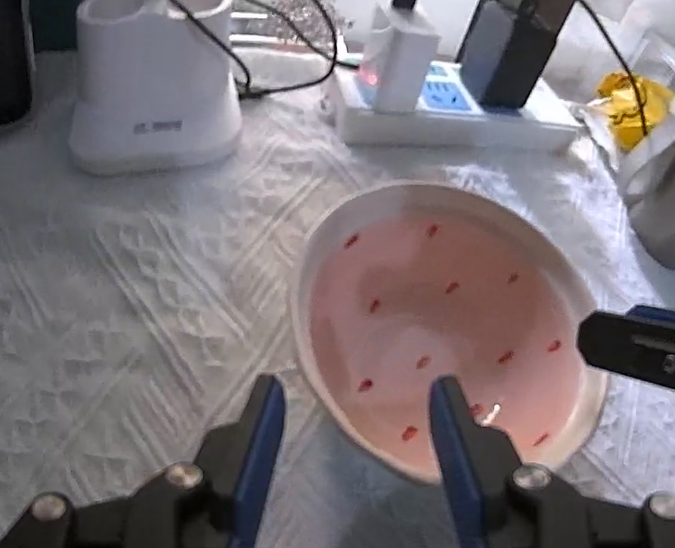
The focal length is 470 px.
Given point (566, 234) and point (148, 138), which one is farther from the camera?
point (566, 234)

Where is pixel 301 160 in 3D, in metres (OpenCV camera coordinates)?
(-0.020, -0.064, 0.258)

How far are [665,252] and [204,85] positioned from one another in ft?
1.054

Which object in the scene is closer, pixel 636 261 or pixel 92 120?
pixel 92 120

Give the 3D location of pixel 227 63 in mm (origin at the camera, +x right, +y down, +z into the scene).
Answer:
(-65, -123, 246)

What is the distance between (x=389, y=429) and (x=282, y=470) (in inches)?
1.76

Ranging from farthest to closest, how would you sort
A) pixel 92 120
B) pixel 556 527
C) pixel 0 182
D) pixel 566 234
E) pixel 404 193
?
pixel 566 234, pixel 92 120, pixel 0 182, pixel 404 193, pixel 556 527

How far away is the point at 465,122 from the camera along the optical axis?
0.914ft

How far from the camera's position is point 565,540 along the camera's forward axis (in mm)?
59

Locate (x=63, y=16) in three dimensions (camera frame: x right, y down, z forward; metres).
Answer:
(-0.185, -0.171, 0.235)

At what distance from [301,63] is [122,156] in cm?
14.6

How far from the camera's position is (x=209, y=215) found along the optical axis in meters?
0.223

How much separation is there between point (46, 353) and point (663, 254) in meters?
0.371

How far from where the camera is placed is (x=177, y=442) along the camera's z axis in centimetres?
16.1

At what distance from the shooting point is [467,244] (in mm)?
197

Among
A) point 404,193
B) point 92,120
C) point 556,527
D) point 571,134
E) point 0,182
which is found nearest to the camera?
point 556,527

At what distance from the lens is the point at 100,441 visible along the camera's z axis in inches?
6.01

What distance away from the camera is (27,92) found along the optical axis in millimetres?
209

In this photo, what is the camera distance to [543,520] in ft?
0.212

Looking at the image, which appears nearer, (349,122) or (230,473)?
(230,473)

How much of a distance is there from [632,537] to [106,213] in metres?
0.237

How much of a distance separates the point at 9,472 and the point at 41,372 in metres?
0.045

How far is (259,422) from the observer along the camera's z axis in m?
0.097
